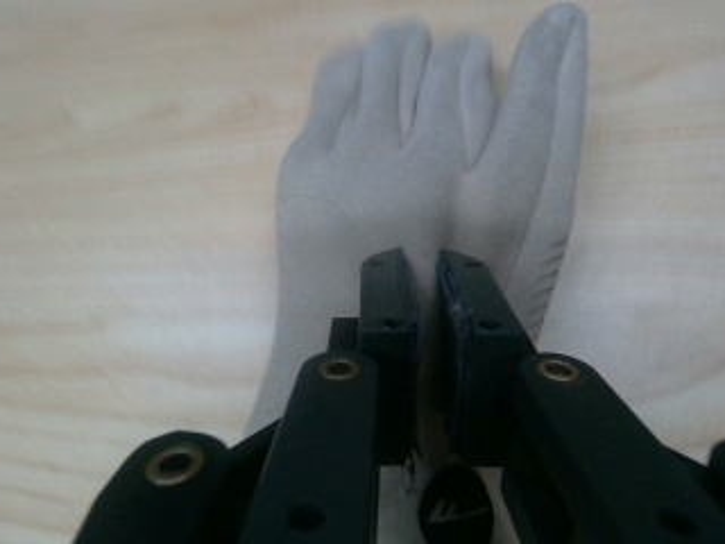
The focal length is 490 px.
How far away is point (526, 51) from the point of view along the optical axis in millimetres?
167

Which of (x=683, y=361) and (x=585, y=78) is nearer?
(x=683, y=361)

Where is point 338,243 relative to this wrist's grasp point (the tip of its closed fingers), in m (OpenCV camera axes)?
(-0.018, -0.017, 0.043)

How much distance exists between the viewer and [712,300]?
0.129 m

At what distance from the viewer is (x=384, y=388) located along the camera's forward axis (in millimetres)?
80

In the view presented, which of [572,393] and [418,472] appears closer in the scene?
[572,393]

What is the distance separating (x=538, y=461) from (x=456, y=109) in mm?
134

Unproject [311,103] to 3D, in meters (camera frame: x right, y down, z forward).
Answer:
(-0.019, -0.064, 0.187)

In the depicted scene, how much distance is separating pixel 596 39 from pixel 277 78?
125mm

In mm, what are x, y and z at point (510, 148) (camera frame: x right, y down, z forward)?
(47, -39, 154)

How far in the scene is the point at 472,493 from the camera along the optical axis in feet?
0.277

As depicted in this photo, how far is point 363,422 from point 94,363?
12.0 cm

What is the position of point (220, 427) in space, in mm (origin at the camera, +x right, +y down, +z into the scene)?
(-37, 40, 128)

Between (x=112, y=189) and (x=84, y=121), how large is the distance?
46 mm

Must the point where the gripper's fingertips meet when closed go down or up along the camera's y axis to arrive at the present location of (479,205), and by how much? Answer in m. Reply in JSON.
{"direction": "up", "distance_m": 0.029}

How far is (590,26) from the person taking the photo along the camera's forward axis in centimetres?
18.7

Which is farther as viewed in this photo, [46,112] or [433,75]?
[46,112]

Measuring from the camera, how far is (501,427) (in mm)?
80

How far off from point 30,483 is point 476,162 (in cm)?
16.1

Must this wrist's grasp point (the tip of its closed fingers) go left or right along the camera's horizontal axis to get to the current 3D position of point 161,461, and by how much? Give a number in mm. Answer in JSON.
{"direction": "left", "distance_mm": 35}

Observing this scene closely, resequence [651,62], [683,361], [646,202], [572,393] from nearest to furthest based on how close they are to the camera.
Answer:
[572,393] < [683,361] < [646,202] < [651,62]

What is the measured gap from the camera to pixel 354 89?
0.618 ft

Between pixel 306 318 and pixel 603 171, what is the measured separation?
10.3 centimetres

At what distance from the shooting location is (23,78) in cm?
23.1

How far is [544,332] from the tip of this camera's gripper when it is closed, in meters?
0.043

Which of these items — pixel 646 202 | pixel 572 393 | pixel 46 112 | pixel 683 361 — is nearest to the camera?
pixel 572 393

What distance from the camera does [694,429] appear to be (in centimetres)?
11.5
